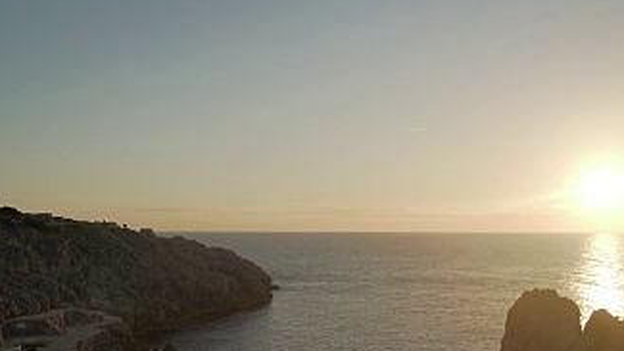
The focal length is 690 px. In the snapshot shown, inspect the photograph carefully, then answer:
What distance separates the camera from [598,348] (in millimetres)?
46686

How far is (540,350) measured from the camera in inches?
1998

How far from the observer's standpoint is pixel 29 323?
192 feet

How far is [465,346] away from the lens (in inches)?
2889

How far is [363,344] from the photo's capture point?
7333 centimetres

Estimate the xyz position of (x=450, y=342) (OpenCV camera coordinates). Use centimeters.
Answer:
(1483, 1824, 7538)

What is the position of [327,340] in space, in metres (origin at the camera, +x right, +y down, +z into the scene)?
(1.61, 18.49, 76.06)

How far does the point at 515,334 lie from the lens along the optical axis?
178 feet

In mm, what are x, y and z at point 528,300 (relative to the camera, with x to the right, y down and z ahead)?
(16848, 9893, 55307)

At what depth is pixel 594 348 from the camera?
153 ft

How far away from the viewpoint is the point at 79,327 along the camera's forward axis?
210 feet

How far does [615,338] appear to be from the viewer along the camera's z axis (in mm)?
45964
